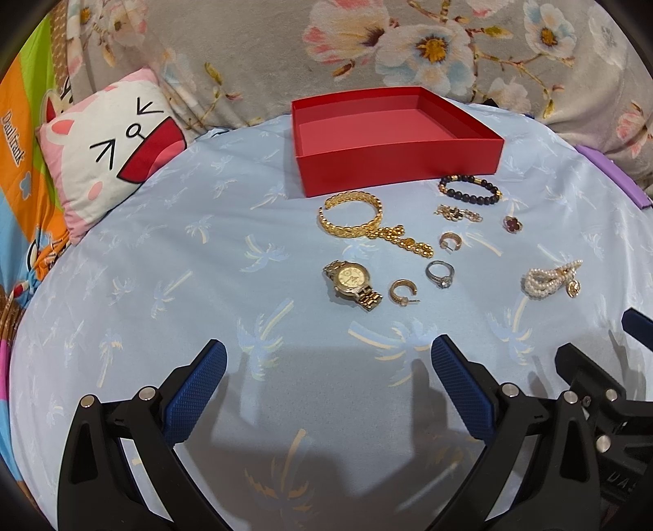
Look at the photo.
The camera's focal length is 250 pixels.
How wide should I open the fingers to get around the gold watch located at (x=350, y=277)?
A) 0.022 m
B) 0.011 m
A
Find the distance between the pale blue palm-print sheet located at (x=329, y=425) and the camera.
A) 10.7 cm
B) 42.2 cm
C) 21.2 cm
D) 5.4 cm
A
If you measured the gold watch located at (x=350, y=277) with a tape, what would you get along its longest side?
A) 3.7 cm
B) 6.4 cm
A
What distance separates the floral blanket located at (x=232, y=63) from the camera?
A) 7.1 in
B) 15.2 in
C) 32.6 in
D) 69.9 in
B
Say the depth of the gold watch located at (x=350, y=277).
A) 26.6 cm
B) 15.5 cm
B
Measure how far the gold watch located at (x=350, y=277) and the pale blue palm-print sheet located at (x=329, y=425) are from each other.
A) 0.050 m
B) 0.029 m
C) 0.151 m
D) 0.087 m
D
